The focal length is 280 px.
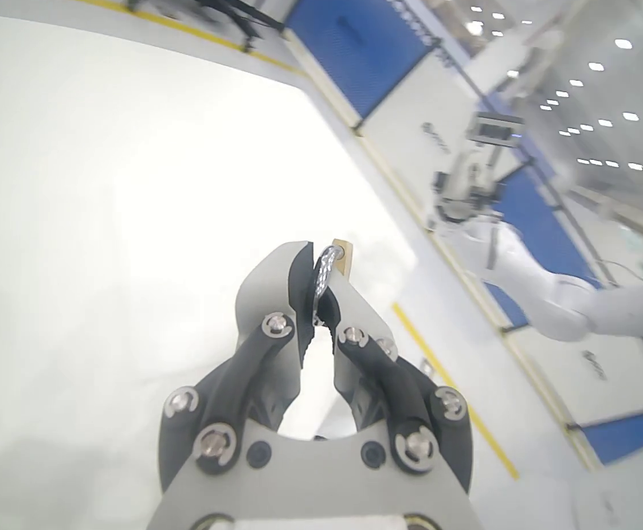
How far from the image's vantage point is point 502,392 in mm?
2425

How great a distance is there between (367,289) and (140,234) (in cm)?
37.1

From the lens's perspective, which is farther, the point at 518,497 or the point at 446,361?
the point at 446,361

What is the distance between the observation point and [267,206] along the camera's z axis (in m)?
0.43

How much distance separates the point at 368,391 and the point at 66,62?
0.48 metres

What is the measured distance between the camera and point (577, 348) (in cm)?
276.4

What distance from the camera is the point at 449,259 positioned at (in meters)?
3.20

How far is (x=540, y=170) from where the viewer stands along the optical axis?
246.4cm

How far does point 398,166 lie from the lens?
3.09 m

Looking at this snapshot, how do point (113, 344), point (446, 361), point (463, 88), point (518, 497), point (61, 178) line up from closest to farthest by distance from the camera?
point (113, 344) < point (61, 178) < point (518, 497) < point (446, 361) < point (463, 88)

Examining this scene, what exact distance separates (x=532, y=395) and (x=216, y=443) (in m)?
3.97

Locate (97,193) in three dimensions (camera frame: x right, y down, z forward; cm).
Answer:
(-21.9, -7.0, 25.8)

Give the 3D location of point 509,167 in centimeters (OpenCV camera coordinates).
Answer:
(182.2, -94.3, 258.6)

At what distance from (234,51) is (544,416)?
4690 millimetres

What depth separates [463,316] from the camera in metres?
2.73

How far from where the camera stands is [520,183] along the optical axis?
2572mm

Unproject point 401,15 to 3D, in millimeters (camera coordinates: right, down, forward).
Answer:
(783, -2451, 2566)

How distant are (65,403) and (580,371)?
4.14 m

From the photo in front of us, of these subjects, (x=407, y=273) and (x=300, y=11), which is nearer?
(x=407, y=273)

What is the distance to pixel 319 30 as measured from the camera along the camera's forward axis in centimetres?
295.4

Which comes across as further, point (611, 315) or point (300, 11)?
point (300, 11)

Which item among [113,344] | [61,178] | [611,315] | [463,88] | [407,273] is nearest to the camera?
[113,344]

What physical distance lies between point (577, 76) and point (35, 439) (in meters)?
4.23
